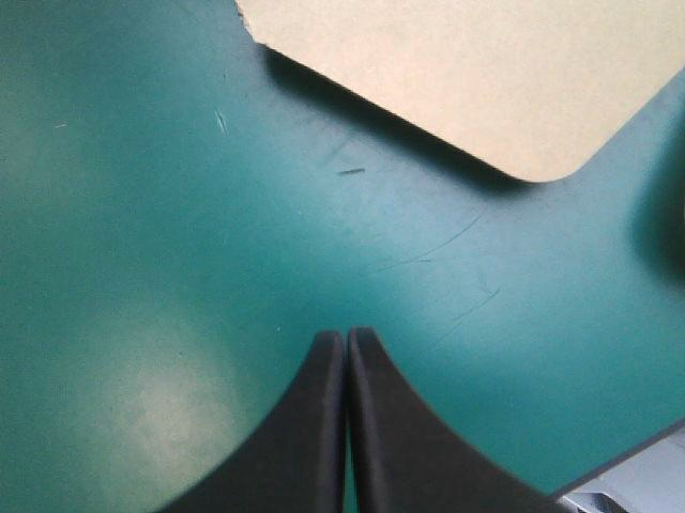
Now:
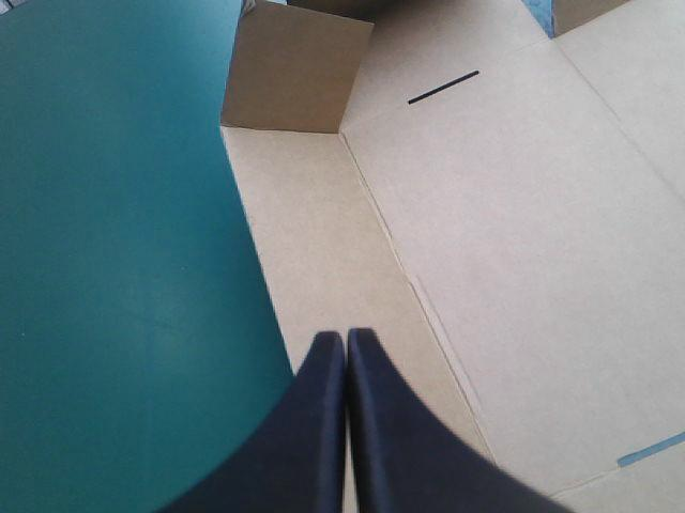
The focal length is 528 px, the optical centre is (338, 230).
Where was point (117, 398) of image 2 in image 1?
out of view
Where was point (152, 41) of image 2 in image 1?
out of view
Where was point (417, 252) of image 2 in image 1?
out of view
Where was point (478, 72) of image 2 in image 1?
out of view
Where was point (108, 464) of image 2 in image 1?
out of view
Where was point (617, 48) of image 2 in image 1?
out of view
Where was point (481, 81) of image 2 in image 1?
out of view
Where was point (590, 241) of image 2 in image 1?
out of view
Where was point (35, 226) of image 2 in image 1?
out of view
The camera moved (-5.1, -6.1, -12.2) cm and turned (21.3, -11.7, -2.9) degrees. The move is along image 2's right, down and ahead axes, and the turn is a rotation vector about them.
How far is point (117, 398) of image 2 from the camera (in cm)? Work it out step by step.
Same point in image 1: out of view, so can't triangulate
Depth by eye ≈ 36.2 cm
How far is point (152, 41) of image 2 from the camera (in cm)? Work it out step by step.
Same point in image 1: out of view, so can't triangulate
Depth by eye ≈ 51.1 cm
